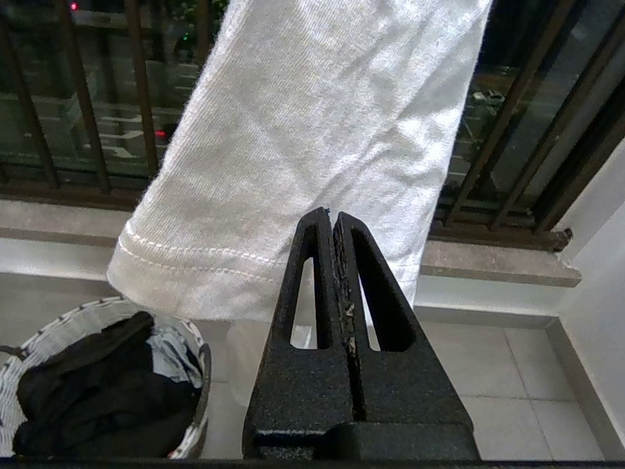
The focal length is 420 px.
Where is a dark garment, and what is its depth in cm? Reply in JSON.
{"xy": [104, 409], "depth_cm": 69.4}
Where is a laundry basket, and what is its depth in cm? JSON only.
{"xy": [84, 321], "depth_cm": 82.3}
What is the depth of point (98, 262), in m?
1.137
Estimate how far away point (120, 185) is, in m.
1.054
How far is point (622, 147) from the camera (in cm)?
95.9
